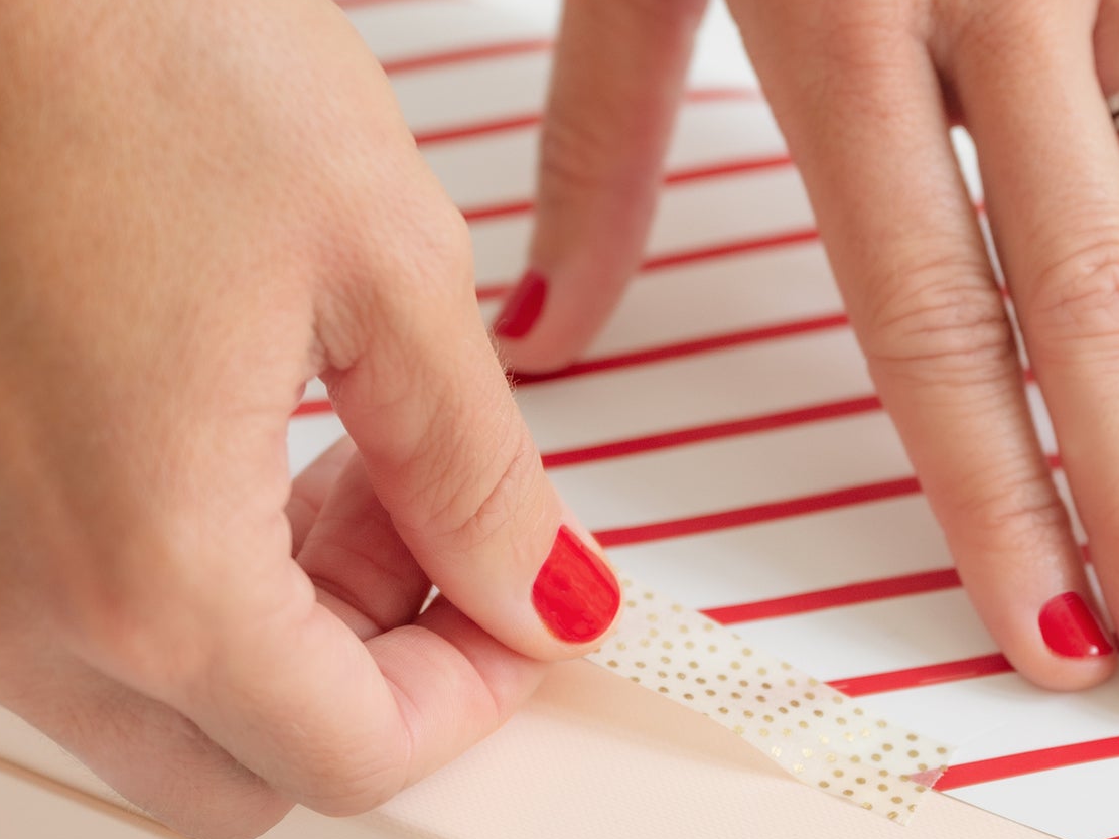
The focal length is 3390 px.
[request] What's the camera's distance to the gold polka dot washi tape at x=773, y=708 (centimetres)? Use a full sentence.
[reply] Seen from the camera, the gold polka dot washi tape at x=773, y=708 lies at a depth of 37.4 cm.
